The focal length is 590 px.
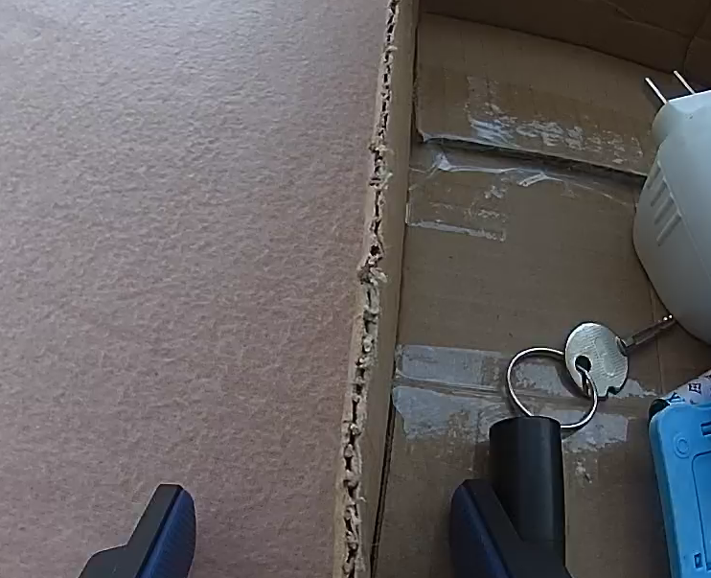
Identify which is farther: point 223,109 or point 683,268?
point 223,109

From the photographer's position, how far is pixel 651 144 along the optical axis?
192mm

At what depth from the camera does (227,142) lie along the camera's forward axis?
180 millimetres

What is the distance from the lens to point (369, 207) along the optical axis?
9.1 cm

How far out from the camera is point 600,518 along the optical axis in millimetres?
125

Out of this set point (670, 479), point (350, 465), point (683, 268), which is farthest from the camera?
point (683, 268)

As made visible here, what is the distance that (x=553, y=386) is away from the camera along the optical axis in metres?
0.142

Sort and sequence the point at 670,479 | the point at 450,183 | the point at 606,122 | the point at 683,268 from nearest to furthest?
the point at 670,479 < the point at 683,268 < the point at 450,183 < the point at 606,122

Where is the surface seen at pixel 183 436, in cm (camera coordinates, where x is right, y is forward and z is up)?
(-4.0, 13.1, -3.4)

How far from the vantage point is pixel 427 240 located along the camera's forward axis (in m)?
0.162

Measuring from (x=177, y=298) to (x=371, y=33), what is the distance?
0.442 feet

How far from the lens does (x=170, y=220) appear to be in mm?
162

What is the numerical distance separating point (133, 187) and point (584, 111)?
156 millimetres

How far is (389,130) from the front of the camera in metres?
0.105

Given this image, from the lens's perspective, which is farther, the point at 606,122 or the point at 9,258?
the point at 606,122

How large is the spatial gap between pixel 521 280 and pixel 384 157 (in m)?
0.075

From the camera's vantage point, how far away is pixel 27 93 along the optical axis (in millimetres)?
189

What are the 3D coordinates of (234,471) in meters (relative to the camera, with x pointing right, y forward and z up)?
(-0.028, 0.128, -0.042)

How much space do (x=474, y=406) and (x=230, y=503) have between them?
6.2 cm

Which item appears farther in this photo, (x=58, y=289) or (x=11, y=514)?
(x=58, y=289)

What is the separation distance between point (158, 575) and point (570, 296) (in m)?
0.125

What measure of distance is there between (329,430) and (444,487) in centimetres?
3.0

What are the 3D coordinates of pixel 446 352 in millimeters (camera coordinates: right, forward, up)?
(23, 145, -15)
